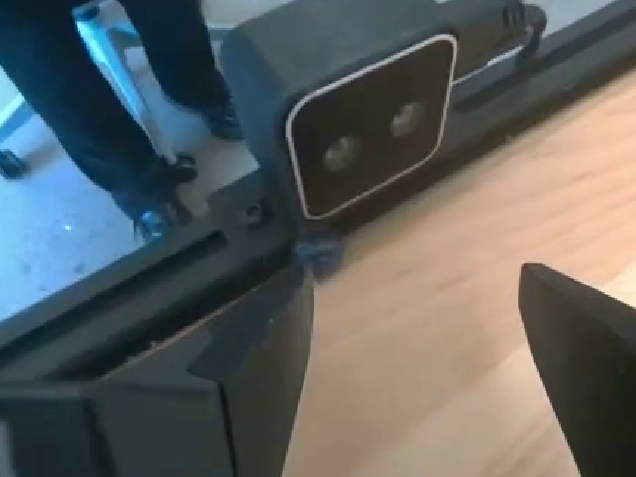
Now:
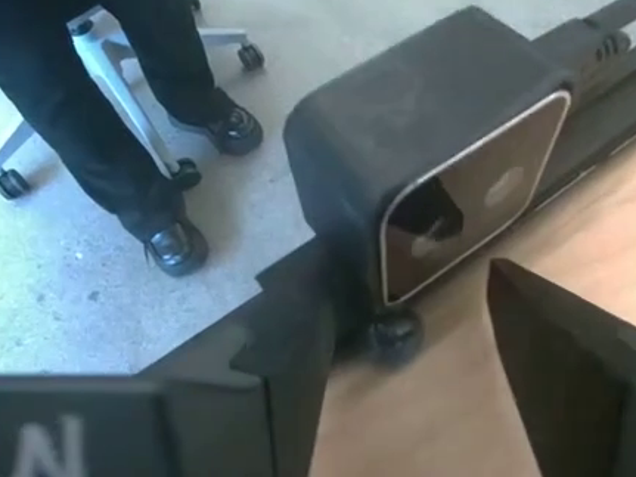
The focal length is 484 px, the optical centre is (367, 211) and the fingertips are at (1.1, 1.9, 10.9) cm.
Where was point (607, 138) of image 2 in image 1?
[523, 105]
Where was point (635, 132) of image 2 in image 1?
[552, 104]
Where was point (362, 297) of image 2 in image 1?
[290, 210]
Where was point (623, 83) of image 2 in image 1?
[547, 59]
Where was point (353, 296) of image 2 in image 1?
[285, 215]
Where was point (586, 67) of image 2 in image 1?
[493, 31]
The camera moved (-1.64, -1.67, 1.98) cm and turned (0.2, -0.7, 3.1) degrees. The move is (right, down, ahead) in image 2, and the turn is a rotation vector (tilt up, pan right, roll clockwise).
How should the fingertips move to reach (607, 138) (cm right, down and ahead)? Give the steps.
Same point in image 1: (523, 105)
Lens distortion: small
Corrected for the turn = (523, 105) rotated by (-0.2, 0.7, -3.1) degrees = (523, 98)
Shift in x = 523 − 607 = -84 px
Pixels from centre = 523 − 367 = 156 px
Depth = (focal length × move right − pixels from centre × move ahead) / shift = (484 × (-1.64) − 156 × 1.98) / (-84) = (-793.76 − 308.88) / (-84) = -1102.64 / (-84) = 13.1 cm
Right of the camera = (x − centre x) × depth / focal length = (607 − 367) × 13.1 / 484 = 6.5 cm
Down from the camera = (y − centre y) × depth / focal length = (138 − 211) × 13.1 / 484 = -2.0 cm
Offset = (right, down, depth) − fingertips = (6.5, -2.0, 13.1) − (1.1, 1.9, 10.9) = (5.4, -3.9, 2.2) cm
If I closed now, would that point be between the fingertips? no
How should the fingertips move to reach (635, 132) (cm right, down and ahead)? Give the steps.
Same point in image 1: (552, 104)
Lens distortion: small
Corrected for the turn = (552, 104) rotated by (-0.2, 0.7, -3.1) degrees = (553, 95)
Shift in x = 553 − 635 = -82 px
Pixels from centre = 553 − 367 = 186 px
Depth = (focal length × move right − pixels from centre × move ahead) / shift = (484 × (-1.64) − 186 × 1.98) / (-82) = (-793.76 − 368.28) / (-82) = -1162.04 / (-82) = 14.2 cm
Right of the camera = (x − centre x) × depth / focal length = (635 − 367) × 14.2 / 484 = 7.9 cm
Down from the camera = (y − centre y) × depth / focal length = (132 − 211) × 14.2 / 484 = -2.3 cm
Offset = (right, down, depth) − fingertips = (7.9, -2.3, 14.2) − (1.1, 1.9, 10.9) = (6.8, -4.2, 3.3) cm
If I closed now, would that point be between the fingertips? no
